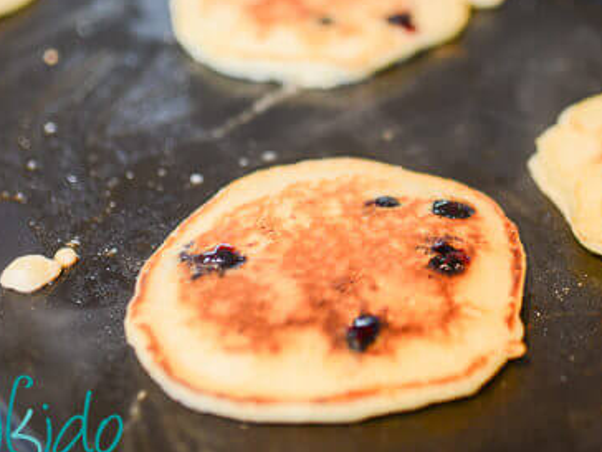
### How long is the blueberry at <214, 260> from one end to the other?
~1.5 centimeters

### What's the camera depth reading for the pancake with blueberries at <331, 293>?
~28.5 centimeters

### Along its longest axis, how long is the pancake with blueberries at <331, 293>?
~9.8 centimeters

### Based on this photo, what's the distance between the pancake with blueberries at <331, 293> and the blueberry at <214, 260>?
~3.3 centimeters

